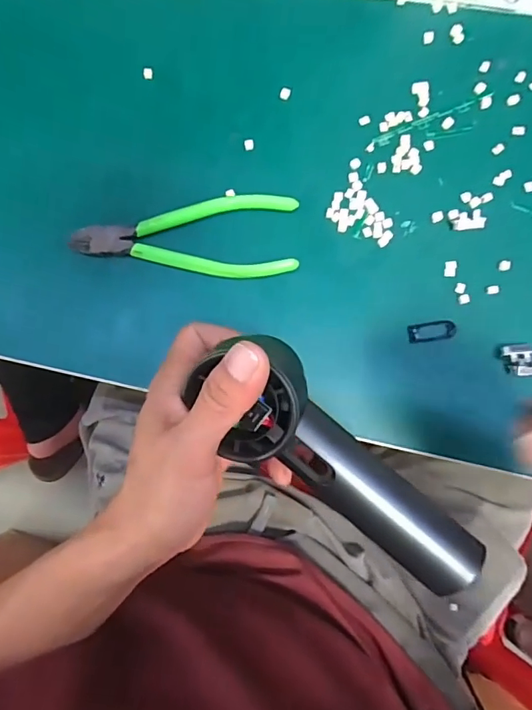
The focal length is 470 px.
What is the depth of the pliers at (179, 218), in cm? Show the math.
Edges: (69, 245), (298, 203)
Real size parallel to the image plane ≈ 15.8 cm
Size in the image = √((298 − 69)² + (245 − 203)²) = 233 px
Distance from the camera = focal length × real size ÷ size in the image = 470 × 15.8 ÷ 233 = 31.9 cm
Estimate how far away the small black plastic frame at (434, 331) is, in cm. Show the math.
Edges: (407, 334), (456, 328)
Real size parallel to the image plane ≈ 3.2 cm
Size in the image = √((456 − 407)² + (334 − 328)²) = 49 px
Distance from the camera = focal length × real size ÷ size in the image = 470 × 3.2 ÷ 49 = 30.7 cm
